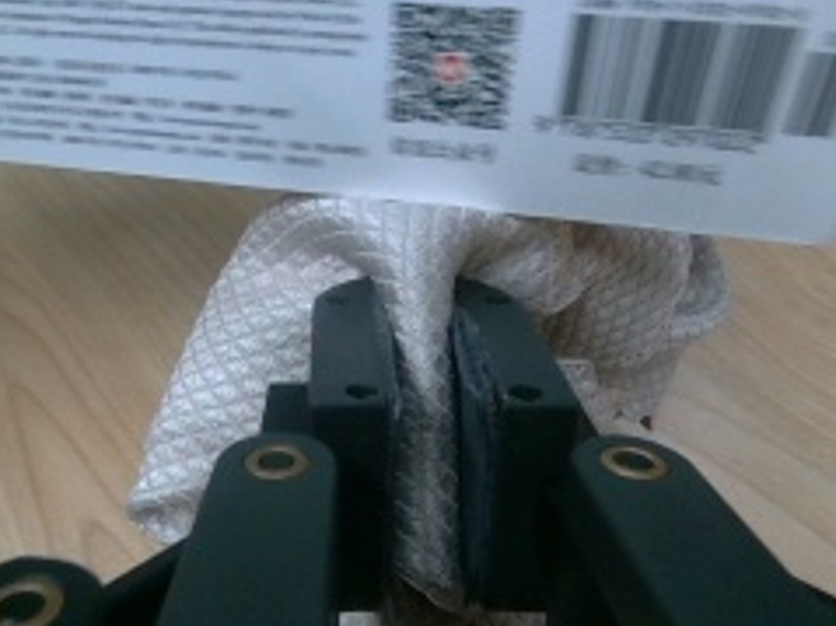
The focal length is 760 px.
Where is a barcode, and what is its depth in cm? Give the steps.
Position in the image: (687, 75)
Opposite edges: (571, 62), (780, 80)
Size in the image = sqrt((780 - 571)**2 + (80 - 62)**2) = 210 px
Actual size ~ 2.4 cm
Depth = focal length * actual size / size in the image = 760 * 2.4 / 210 = 8.7 cm
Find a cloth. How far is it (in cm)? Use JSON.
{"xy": [620, 288], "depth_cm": 11.3}
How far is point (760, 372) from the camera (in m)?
0.172
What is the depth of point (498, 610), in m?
0.079
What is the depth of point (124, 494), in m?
0.179
